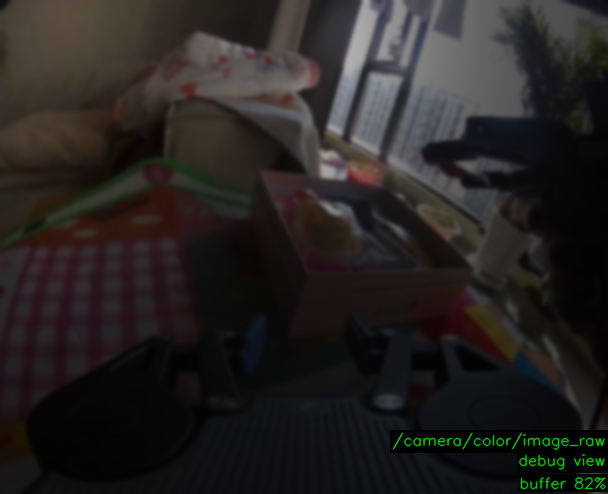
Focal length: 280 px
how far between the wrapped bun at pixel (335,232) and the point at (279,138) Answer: Roughly 23.5cm
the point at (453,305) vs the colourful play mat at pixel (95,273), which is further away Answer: The point at (453,305)
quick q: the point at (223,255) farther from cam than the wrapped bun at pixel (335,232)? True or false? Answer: True
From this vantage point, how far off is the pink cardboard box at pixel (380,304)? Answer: Roughly 23.7cm
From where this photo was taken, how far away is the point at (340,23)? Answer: Roughly 81.6cm
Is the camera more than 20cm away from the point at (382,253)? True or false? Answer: True
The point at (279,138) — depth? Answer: Roughly 39.7cm
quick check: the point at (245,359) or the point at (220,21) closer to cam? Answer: The point at (245,359)
